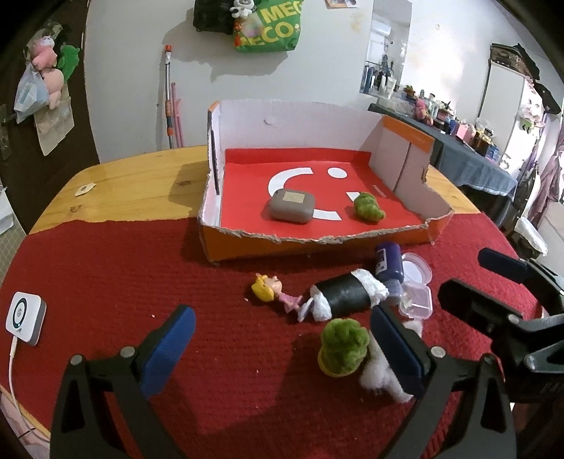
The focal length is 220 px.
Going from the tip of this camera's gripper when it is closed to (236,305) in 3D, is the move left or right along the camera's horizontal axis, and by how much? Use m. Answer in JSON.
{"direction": "left", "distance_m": 0.037}

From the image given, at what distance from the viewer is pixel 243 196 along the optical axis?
26.1 centimetres

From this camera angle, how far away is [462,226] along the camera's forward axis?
0.903 ft

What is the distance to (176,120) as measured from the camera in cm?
96.7

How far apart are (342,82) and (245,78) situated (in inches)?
22.47

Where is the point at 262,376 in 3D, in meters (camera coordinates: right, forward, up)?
(-0.014, 0.126, -0.089)

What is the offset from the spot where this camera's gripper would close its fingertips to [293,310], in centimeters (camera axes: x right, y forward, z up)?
(0.9, 3.3, -1.6)

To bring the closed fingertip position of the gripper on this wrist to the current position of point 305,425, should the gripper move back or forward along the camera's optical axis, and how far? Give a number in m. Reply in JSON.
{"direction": "back", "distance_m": 0.028}

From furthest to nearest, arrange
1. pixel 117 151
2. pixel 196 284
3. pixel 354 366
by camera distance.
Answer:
pixel 117 151
pixel 196 284
pixel 354 366

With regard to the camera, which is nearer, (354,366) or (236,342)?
(354,366)

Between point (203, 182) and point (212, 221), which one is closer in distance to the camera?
point (212, 221)

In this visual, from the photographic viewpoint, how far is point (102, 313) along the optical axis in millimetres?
137

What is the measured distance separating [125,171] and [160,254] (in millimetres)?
279

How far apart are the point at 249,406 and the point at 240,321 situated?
0.064m

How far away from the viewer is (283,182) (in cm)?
29.4

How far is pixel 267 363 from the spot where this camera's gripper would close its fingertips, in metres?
0.048

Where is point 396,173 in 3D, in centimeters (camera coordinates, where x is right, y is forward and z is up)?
(18.1, 29.9, 11.4)

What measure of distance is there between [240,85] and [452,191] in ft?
3.717

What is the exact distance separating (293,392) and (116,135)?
1569mm

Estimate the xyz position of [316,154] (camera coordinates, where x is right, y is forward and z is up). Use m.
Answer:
(0.055, 0.337, 0.151)

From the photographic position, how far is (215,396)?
0.112 metres

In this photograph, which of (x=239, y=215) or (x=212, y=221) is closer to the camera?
(x=212, y=221)

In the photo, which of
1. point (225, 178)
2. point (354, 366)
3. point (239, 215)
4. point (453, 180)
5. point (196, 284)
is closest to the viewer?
point (354, 366)

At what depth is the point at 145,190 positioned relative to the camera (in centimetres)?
27.6

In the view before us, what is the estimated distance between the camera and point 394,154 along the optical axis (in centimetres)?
29.6

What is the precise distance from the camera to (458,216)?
29.4 cm

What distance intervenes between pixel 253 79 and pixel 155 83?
568 millimetres
